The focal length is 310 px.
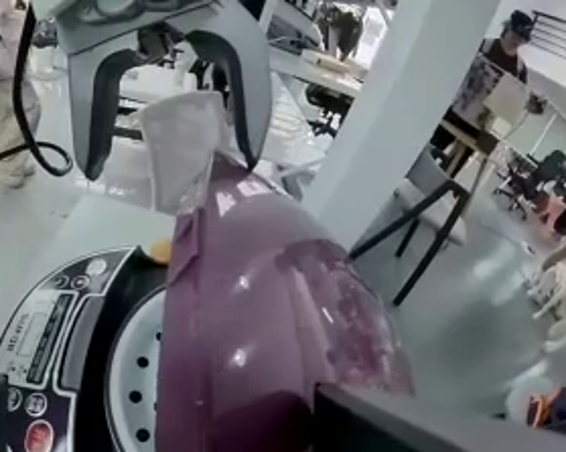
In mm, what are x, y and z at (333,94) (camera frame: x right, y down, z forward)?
(470, -1102, 2615)

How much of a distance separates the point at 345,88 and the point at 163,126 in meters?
0.81

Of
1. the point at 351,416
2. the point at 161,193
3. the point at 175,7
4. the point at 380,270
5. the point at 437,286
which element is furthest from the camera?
the point at 437,286

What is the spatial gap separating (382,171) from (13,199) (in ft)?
6.15

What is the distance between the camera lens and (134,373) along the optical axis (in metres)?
0.24

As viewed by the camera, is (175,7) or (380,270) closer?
(175,7)

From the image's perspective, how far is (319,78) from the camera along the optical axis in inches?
48.38

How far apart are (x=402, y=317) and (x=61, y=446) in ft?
5.81

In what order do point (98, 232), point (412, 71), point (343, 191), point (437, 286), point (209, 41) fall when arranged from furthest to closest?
point (437, 286) → point (343, 191) → point (412, 71) → point (98, 232) → point (209, 41)

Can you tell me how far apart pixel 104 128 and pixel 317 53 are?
1625mm

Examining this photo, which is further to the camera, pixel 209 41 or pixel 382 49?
pixel 382 49

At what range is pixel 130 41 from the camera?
0.15m

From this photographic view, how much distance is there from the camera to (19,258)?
3.456ft

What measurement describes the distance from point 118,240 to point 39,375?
41.6cm

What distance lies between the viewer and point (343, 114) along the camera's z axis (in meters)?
2.66

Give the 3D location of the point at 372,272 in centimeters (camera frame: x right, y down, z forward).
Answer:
(49.7, 25.1, 176.5)

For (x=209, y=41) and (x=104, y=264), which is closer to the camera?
(x=209, y=41)

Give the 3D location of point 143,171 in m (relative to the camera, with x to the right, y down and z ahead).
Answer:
(-0.948, -0.397, 1.949)

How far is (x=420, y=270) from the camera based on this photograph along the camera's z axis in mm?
1453

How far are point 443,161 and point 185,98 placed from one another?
53.44 inches

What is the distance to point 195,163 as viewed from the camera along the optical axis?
1022 millimetres

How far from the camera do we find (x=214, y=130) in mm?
1091

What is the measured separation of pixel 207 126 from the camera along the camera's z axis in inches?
41.53
